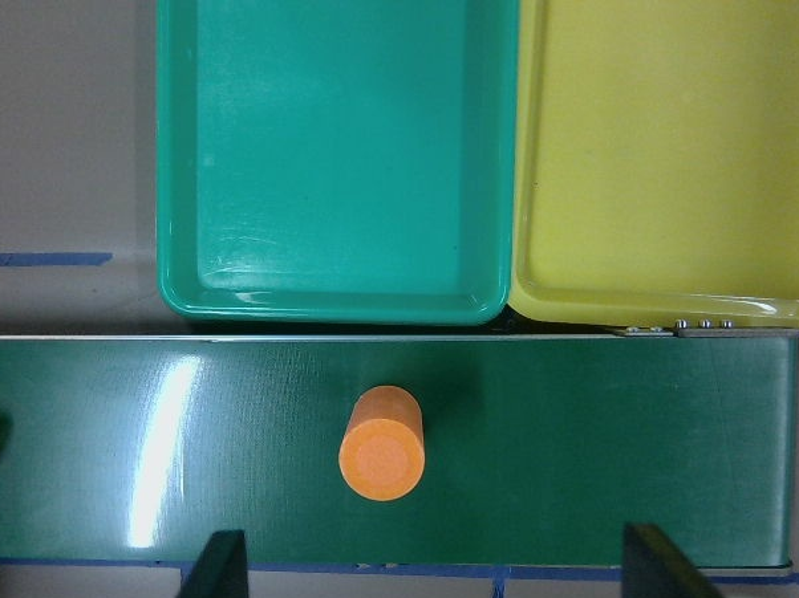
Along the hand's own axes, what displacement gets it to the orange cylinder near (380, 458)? 0.015 meters left, 0.028 meters down and 0.145 meters forward
